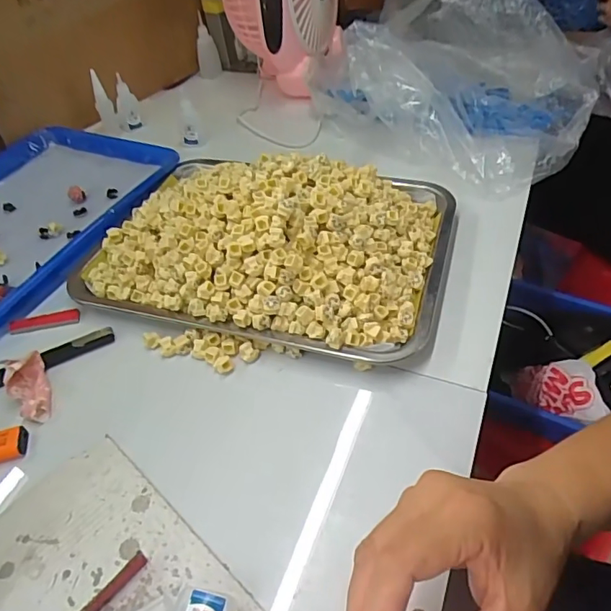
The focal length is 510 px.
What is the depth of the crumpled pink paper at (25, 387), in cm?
41.7
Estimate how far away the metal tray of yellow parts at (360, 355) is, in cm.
49.8
